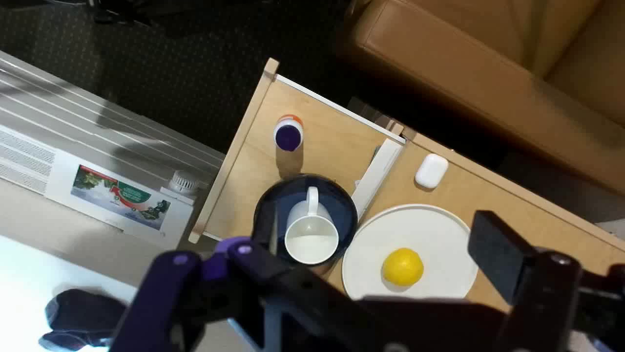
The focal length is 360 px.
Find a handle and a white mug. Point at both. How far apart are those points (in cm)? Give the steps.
Handle: pixel (313, 192), depth ≈ 63.4 cm
White mug: pixel (311, 237), depth ≈ 63.8 cm
Gap in the image plane ≈ 8.1 cm
Depth gap = 63.8 - 63.4 = 0.4 cm
Straight-line distance = √(gap in the image plane² + depth gap²) = √(8.1² + 0.4²) = 8.1 cm
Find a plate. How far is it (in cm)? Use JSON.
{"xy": [420, 228], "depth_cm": 67.8}
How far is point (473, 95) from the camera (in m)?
0.755
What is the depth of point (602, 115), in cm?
80.5
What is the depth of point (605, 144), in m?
0.790
